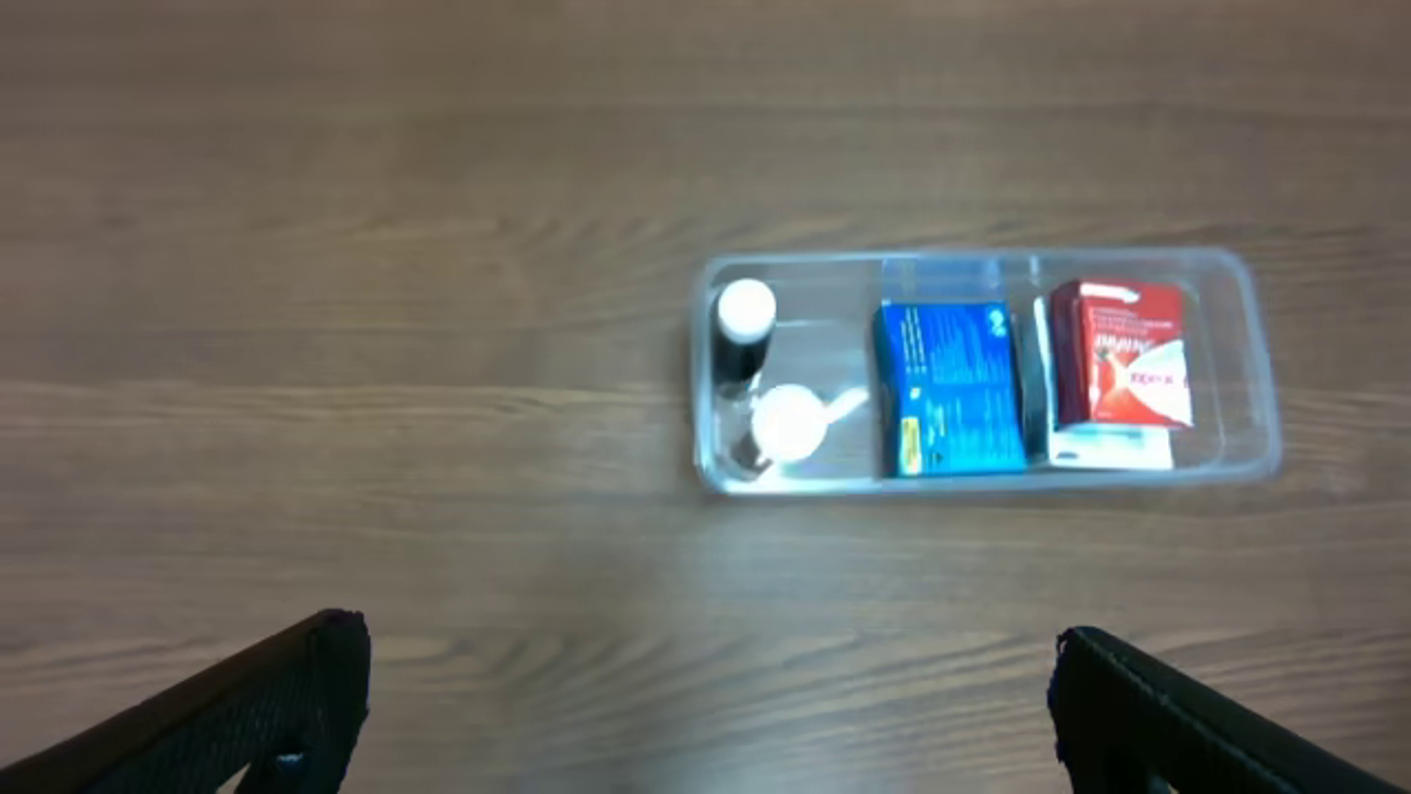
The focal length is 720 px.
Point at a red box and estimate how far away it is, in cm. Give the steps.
Pixel: (1118, 345)
Edge pixels: (1121, 281), (1121, 424)
Size in the image = 424 - 281 = 143 px
Actual size: about 8.6 cm
Depth = focal length * actual size / size in the image = 720 * 8.6 / 143 = 43.3 cm
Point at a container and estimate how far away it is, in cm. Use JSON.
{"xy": [841, 464], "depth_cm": 47.6}
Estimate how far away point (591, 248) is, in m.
0.501
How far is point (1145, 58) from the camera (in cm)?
54.6
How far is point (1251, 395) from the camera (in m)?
0.418
